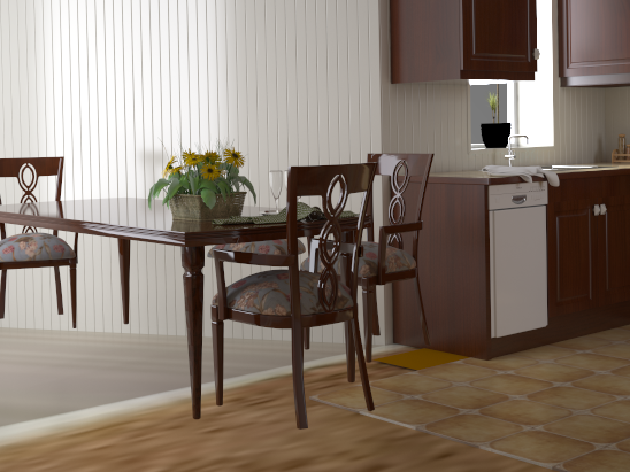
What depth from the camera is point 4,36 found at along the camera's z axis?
541cm

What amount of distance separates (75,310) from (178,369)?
20.6 inches

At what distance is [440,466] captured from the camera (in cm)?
321

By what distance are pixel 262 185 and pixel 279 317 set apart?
7.20ft

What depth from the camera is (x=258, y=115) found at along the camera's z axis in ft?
16.5

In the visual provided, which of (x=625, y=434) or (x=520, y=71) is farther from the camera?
(x=520, y=71)

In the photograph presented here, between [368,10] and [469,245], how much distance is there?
1226 millimetres

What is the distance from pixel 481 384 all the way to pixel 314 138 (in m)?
1.50

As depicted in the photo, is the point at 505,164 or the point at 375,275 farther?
the point at 505,164

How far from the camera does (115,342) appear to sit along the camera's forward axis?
5138mm

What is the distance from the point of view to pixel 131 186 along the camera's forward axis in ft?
17.3

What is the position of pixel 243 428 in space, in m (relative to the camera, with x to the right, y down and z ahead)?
(-0.25, 0.68, 3.63)

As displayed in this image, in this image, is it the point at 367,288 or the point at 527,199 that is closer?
the point at 367,288

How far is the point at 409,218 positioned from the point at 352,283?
1.83 m

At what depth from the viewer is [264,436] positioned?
3537 mm

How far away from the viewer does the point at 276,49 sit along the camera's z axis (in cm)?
498

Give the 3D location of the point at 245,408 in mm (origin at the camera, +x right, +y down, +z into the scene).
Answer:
(-264, 649, 3901)

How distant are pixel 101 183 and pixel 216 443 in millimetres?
2245

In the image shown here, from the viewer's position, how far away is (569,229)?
16.2 ft

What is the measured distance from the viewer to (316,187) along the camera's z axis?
2874mm

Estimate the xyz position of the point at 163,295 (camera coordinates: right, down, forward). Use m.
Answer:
(-0.78, 0.31, 5.29)

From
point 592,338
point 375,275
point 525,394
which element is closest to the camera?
point 375,275

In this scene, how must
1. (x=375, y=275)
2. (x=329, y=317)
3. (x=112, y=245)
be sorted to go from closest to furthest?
(x=329, y=317), (x=375, y=275), (x=112, y=245)
